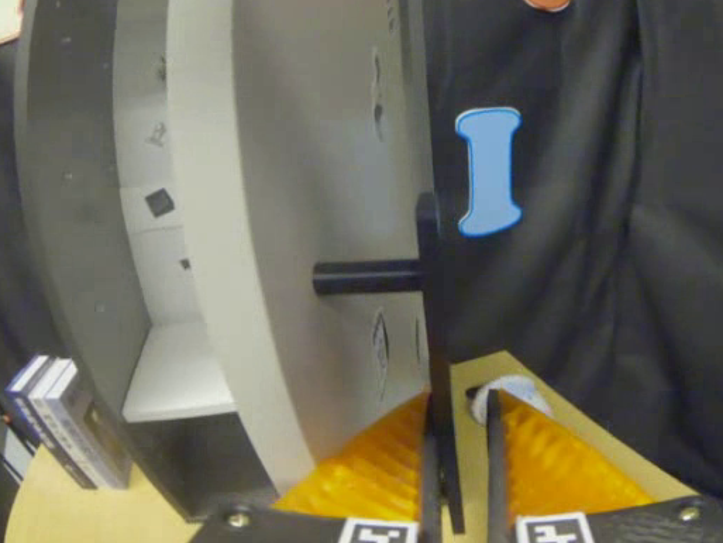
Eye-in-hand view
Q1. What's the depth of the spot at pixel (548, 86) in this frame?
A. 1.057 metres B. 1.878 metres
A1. A. 1.057 metres

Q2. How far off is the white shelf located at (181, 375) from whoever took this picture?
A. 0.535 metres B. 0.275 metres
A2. A. 0.535 metres

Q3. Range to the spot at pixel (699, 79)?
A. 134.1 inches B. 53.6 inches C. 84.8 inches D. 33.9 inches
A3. D. 33.9 inches

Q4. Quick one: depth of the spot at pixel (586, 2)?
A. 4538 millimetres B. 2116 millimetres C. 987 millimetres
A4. C. 987 millimetres

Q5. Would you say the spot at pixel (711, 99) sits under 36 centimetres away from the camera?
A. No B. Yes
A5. A. No

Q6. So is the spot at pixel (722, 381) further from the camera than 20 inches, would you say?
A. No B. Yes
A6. B. Yes

